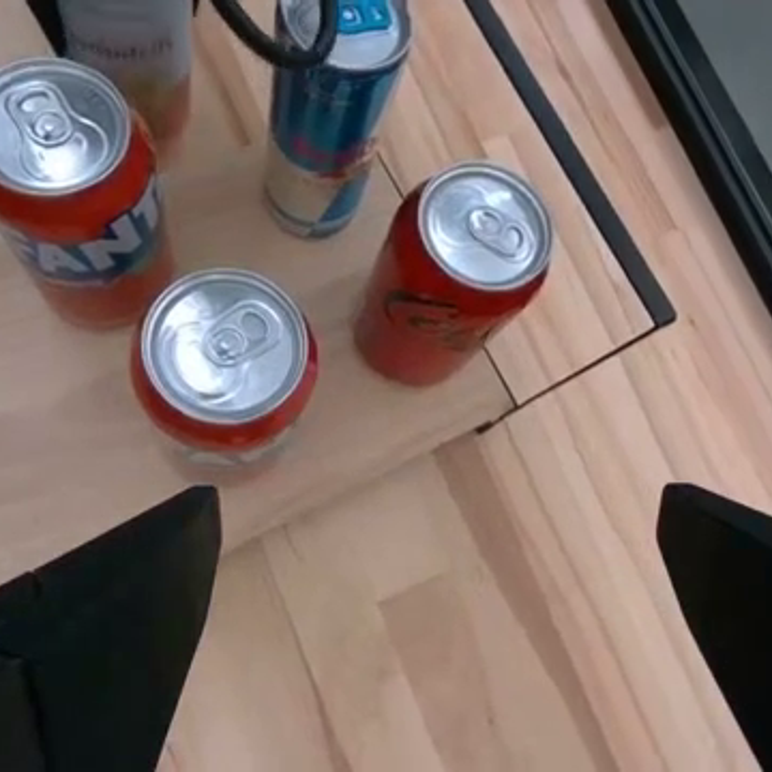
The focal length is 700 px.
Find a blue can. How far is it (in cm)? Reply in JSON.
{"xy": [329, 104], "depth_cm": 27.8}
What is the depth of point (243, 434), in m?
0.235
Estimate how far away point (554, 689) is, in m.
0.392
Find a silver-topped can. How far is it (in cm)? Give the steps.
Pixel: (224, 352)
Endpoints: (158, 298), (290, 430)
Size in pixels = √((290 - 158)² + (430 - 298)²) = 187 px
Real size ≈ 6.3 cm
Depth = focal length × real size / size in pixels = 700 × 6.3 / 187 = 23.6 cm
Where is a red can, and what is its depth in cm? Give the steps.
Pixel: (462, 264)
Endpoints: (394, 219), (500, 325)
Size in pixels = √((500 - 394)² + (325 - 219)²) = 150 px
Real size ≈ 5.9 cm
Depth = focal length × real size / size in pixels = 700 × 5.9 / 150 = 27.5 cm
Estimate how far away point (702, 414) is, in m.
0.462
